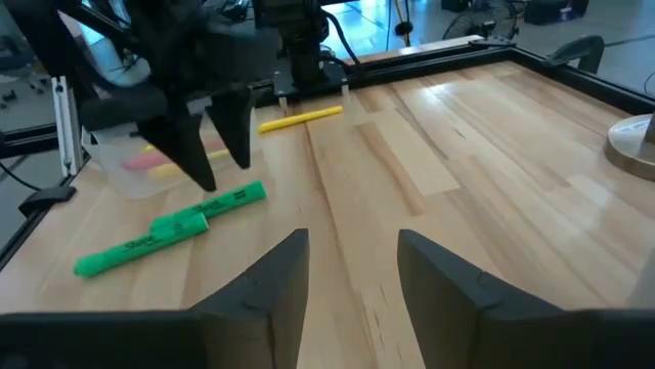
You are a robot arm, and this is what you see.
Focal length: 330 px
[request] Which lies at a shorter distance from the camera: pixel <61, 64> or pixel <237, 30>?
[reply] Pixel <237, 30> is closer to the camera.
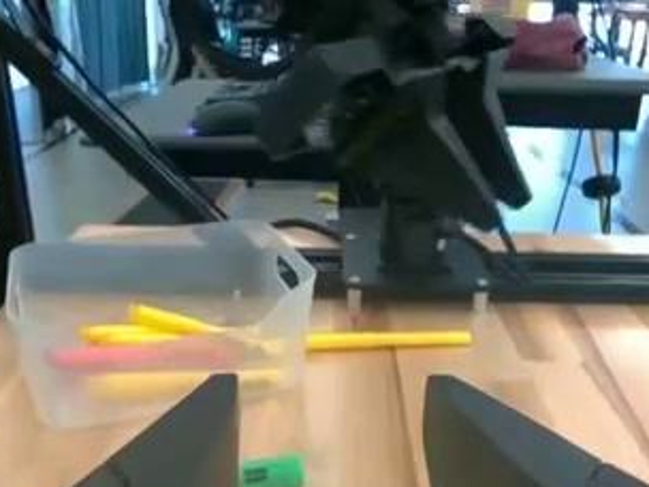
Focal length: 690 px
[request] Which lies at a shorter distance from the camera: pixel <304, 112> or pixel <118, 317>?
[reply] Pixel <304, 112> is closer to the camera.
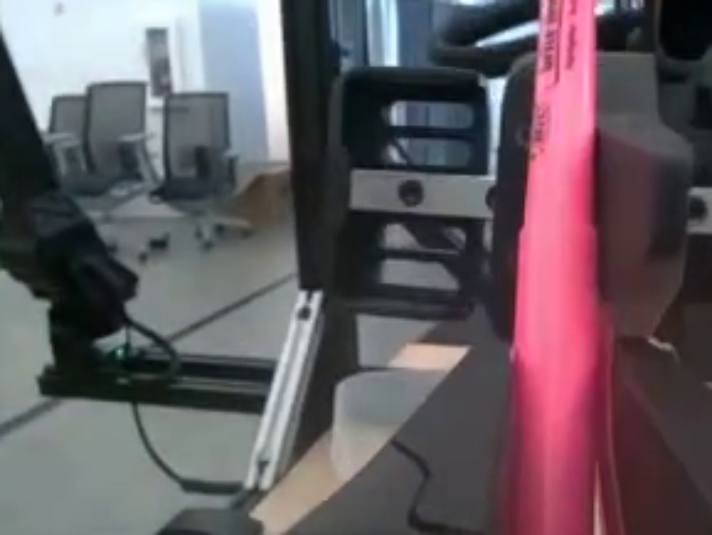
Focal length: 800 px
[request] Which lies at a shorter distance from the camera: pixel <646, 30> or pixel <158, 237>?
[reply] Pixel <646, 30> is closer to the camera.
